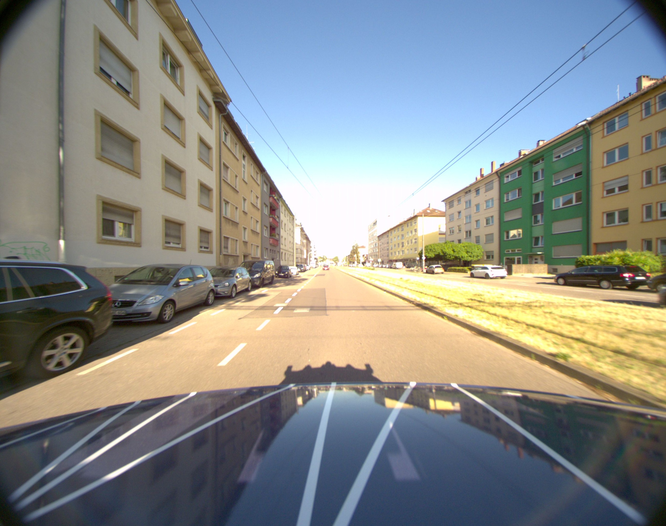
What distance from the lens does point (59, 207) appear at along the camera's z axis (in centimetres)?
734

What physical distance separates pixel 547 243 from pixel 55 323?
127ft

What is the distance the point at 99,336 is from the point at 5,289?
1385 millimetres

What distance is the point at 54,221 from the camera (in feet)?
23.9

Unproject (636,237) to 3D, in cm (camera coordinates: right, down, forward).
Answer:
(2576, -243, 1995)

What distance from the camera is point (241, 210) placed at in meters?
23.7

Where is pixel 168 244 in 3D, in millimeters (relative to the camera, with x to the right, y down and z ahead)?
(-9127, -1151, 12839)

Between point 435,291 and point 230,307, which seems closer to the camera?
point 230,307

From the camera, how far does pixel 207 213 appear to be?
16.7 m

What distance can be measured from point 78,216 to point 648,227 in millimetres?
36324

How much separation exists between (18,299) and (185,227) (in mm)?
12336

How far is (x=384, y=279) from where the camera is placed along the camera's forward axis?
18.5m

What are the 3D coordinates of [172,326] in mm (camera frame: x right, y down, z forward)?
(-4614, 1725, 6657)

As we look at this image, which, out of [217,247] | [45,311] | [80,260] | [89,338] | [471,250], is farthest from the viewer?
[471,250]

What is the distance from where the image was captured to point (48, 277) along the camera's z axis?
356cm

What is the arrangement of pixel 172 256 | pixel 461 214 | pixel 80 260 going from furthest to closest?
pixel 461 214
pixel 172 256
pixel 80 260

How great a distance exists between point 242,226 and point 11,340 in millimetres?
22064

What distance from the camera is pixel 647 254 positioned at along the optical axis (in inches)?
703

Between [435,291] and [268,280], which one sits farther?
[268,280]

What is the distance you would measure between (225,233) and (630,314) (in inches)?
873

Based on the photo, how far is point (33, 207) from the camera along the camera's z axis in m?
6.81

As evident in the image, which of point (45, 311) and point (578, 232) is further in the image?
point (578, 232)

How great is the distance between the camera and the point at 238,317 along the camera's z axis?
25.0ft
